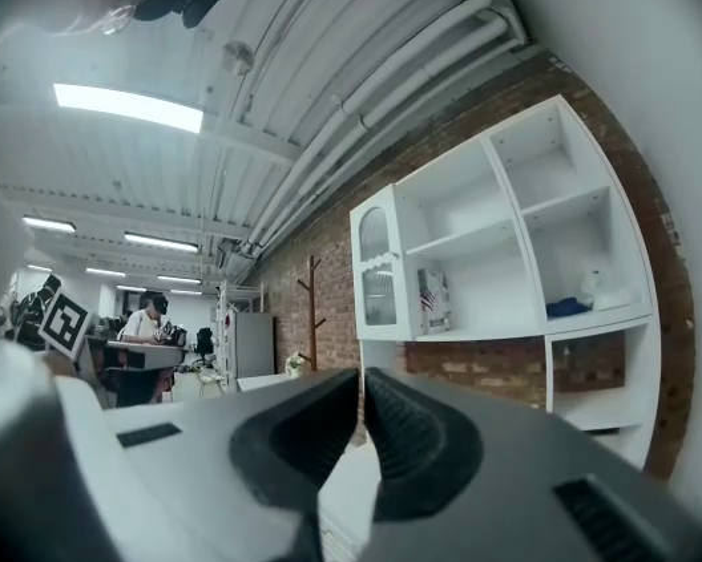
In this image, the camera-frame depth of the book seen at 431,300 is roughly 2.4ft.
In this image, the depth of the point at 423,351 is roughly 3.2ft.
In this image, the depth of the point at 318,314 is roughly 6.0ft.
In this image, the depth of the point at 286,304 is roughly 7.9ft.
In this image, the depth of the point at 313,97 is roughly 3.8ft.
